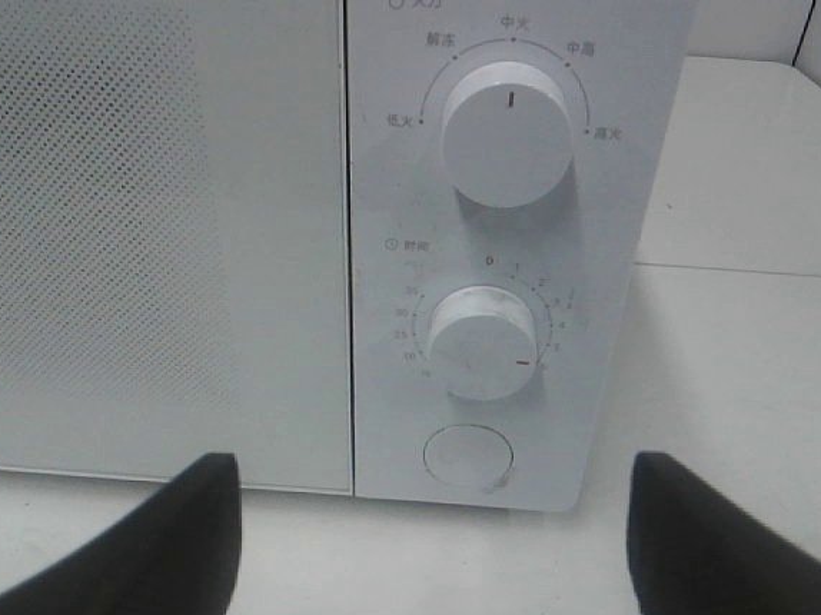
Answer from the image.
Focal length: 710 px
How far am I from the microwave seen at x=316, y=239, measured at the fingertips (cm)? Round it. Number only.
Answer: 14
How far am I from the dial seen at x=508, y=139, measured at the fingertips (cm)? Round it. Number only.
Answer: 11
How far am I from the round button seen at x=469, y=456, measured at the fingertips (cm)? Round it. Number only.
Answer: 17
